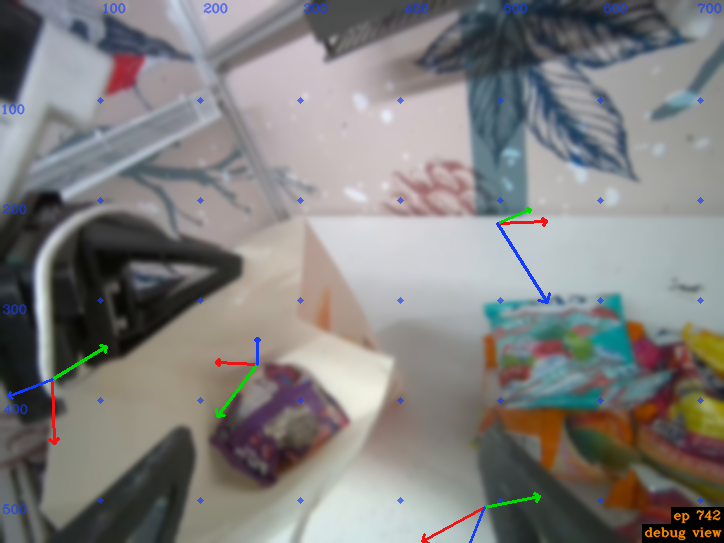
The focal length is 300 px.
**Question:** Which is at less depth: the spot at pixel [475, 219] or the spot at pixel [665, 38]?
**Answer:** I'd say the spot at pixel [665, 38].

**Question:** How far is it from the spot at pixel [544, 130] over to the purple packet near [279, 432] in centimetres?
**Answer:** It's about 54.9 cm.

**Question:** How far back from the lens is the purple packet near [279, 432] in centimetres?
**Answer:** The depth is 30.2 cm.

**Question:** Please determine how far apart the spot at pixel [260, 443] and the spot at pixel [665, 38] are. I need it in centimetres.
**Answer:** Close to 62.7 cm.

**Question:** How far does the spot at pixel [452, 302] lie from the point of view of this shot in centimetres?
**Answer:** I'd estimate 47.6 cm.

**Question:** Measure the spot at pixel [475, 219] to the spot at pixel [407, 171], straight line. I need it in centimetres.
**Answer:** It's about 16.6 cm.

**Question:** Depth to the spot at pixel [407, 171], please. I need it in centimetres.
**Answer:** 65.3 cm from the camera.

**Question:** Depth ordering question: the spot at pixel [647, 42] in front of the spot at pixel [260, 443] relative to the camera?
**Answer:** no

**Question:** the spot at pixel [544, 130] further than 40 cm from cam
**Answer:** yes

